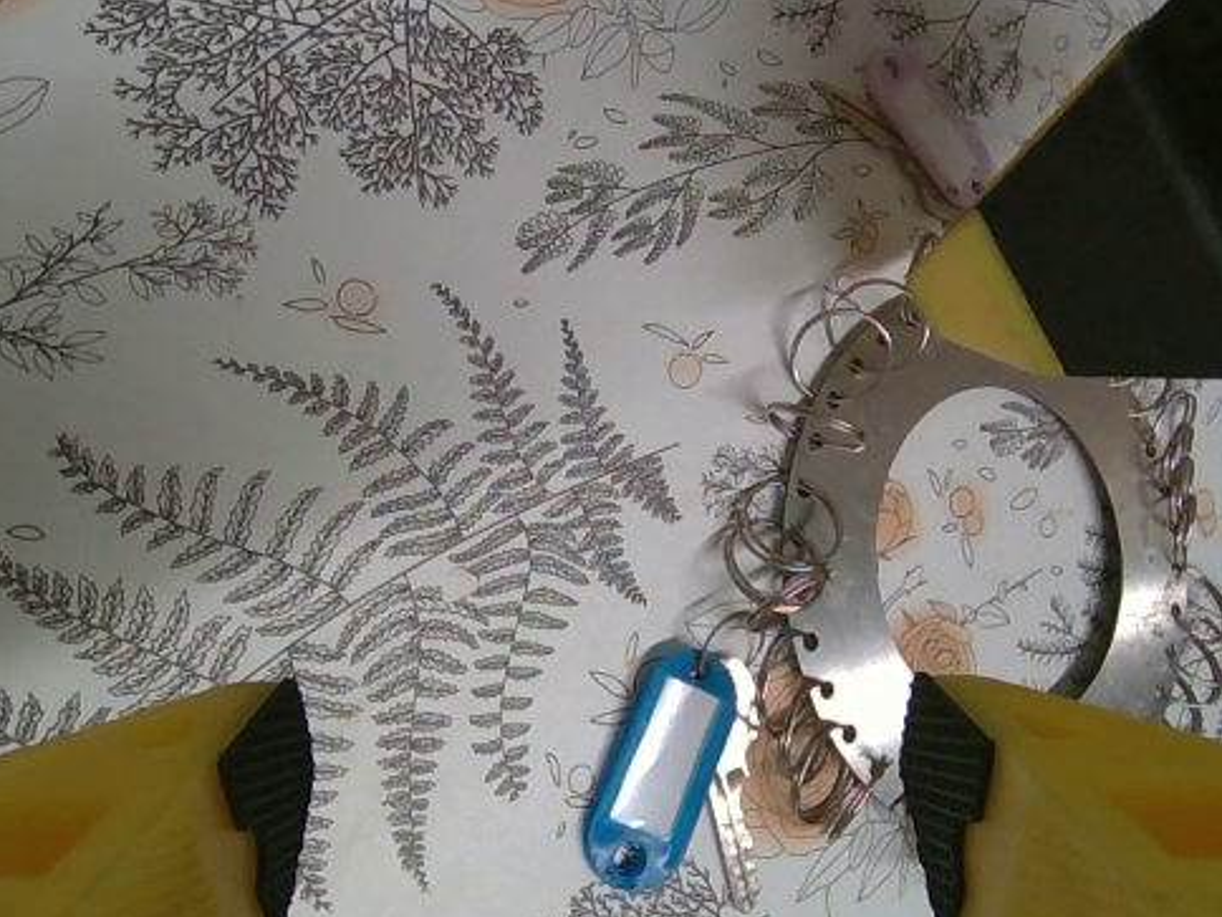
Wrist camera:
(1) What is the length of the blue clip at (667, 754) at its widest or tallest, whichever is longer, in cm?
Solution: 4.8 centimetres
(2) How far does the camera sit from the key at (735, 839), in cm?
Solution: 20.7 centimetres
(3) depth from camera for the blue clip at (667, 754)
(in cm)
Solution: 20.2 centimetres
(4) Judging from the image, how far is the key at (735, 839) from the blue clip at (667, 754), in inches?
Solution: 1.0 inches
